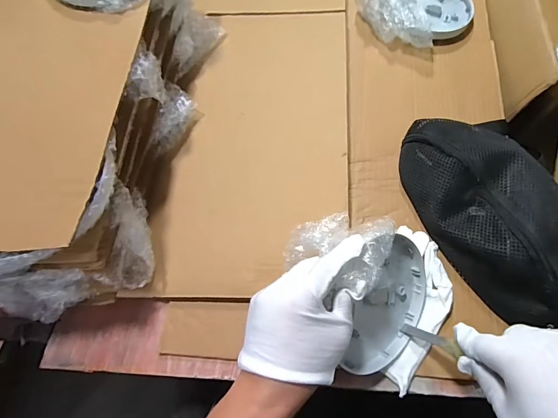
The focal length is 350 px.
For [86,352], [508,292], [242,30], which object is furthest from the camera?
[242,30]

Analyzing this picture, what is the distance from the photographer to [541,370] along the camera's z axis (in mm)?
208

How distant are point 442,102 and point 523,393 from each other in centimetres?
38.6

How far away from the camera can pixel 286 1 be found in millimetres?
547

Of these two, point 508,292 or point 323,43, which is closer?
point 508,292

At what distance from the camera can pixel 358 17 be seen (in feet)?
1.770

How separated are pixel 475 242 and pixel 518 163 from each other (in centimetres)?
10.9

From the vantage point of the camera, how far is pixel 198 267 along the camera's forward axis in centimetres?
43.3

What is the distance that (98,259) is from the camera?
0.338 m

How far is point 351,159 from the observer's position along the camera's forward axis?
45.4cm

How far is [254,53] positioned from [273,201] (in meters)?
0.228

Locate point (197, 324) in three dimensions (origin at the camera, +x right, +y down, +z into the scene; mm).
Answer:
(-86, 126, 414)

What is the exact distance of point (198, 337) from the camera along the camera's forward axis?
40.7 centimetres

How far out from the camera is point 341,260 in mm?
289

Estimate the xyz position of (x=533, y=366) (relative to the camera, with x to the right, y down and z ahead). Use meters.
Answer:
(0.162, 0.100, 0.212)

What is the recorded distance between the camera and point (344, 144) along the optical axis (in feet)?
1.443

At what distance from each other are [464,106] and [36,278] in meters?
0.536

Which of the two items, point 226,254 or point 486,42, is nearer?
point 226,254

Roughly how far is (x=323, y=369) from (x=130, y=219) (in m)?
0.240

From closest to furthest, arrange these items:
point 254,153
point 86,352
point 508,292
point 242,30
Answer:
1. point 508,292
2. point 86,352
3. point 254,153
4. point 242,30

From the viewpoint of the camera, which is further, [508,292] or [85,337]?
[85,337]

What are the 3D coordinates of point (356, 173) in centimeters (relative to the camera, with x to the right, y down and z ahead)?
(10.3, -4.7, 45.1)

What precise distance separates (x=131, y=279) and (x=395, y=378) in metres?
0.285
